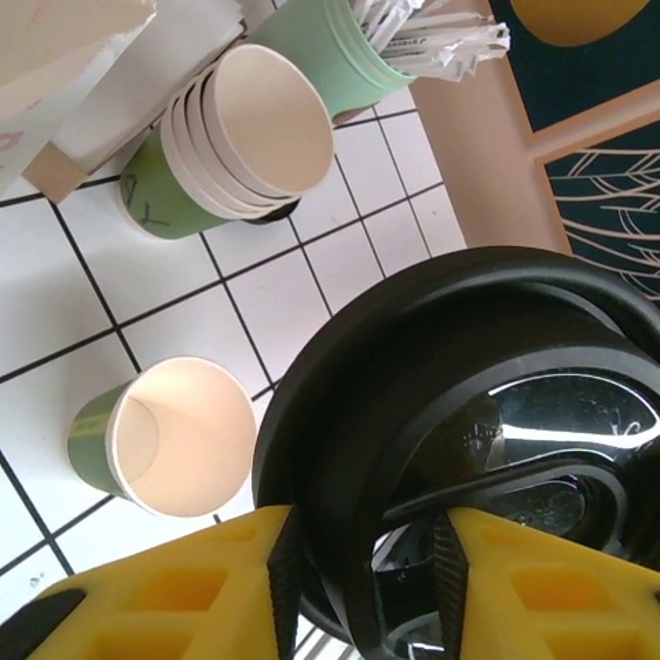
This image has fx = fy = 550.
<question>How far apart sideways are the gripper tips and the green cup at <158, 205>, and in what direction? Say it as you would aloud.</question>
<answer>Fourteen centimetres to the left</answer>
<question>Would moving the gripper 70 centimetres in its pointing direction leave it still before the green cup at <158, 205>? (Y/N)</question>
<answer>N</answer>
